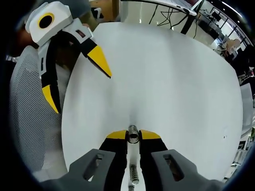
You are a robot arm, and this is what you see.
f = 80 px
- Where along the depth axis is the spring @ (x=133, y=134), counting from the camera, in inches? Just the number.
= 4.2
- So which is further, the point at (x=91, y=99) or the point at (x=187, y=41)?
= point at (x=187, y=41)
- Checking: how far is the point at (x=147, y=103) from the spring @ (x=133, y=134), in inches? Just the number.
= 3.4
